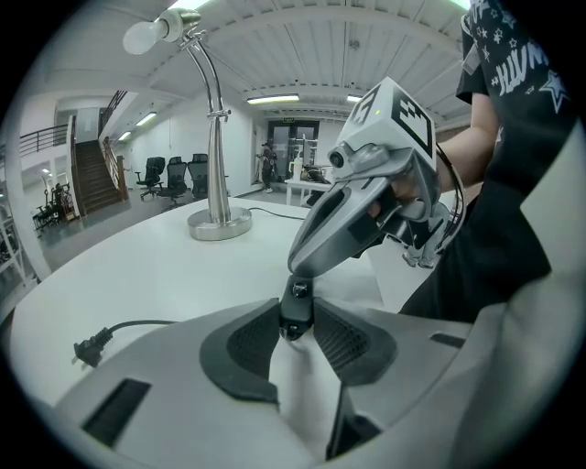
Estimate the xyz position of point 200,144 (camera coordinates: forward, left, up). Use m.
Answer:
(2.429, 2.076, 1.982)

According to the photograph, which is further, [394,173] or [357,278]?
[357,278]

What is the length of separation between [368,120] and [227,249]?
265mm

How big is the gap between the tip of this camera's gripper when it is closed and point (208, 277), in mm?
145

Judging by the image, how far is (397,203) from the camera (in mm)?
96

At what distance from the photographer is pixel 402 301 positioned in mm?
1052

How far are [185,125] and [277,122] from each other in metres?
2.825

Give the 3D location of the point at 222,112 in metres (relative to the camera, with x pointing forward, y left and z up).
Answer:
(0.198, 0.137, 0.233)

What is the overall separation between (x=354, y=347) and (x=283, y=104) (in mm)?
4662

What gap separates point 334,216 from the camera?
0.336ft

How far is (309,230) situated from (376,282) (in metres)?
0.153

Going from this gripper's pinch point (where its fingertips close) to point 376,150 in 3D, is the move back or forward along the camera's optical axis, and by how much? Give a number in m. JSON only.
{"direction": "back", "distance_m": 0.024}

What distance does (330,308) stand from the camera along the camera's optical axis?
0.094 metres

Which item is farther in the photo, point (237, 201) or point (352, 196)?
point (237, 201)

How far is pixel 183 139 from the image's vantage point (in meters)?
2.388

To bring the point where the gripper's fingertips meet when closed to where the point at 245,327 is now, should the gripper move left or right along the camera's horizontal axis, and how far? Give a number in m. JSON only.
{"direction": "left", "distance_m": 0.035}

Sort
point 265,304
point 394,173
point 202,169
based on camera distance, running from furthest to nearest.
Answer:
point 202,169 > point 265,304 > point 394,173

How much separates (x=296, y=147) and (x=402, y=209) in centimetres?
484.5

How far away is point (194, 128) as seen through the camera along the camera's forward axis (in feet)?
7.455

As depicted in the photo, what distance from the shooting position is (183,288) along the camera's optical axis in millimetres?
148

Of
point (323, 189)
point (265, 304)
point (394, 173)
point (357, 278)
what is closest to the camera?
point (394, 173)

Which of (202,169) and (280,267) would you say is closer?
(280,267)

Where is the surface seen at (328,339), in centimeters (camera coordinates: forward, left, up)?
(8.8, -2.6, -8.1)

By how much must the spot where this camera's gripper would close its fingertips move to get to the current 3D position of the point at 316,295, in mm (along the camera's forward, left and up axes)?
(55, -20, -26)

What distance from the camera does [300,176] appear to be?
1.659 m

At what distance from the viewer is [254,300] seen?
5.95 inches

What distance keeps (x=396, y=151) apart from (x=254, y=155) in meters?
4.545
